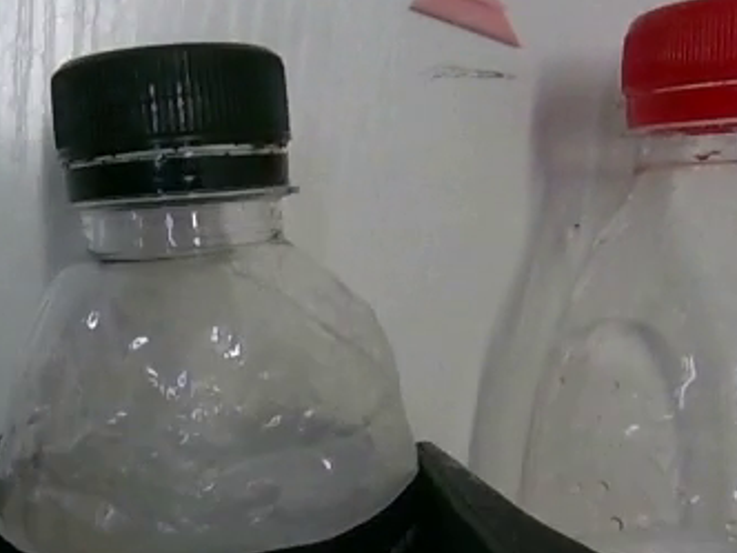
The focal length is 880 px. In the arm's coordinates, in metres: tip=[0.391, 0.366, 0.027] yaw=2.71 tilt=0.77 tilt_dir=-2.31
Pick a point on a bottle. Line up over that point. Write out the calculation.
Bottle: pixel (207, 463)
Where the gripper would land: (214, 458)
Offset right in the image ~ -0.010 m
Offset up in the image ~ 0.013 m
Image right, in the arm's axes = (cos(yaw), sin(yaw)) = (cos(2.71), sin(2.71)) = (-0.908, 0.418)
Image up, in the arm's axes = (-sin(yaw), cos(yaw)) = (-0.418, -0.908)
Move = offset right * image right + offset up * image up = -0.010 * (-0.908, 0.418) + 0.013 * (-0.418, -0.908) = (0.004, -0.016) m
New position = tip + move = (0.391, 0.366) + (0.004, -0.016) = (0.395, 0.350) m
Distance to move = sqrt(0.004**2 + (-0.016)**2) = 0.016 m
Lined up before the move (within 0.02 m)? 0.016 < 0.02, so yes
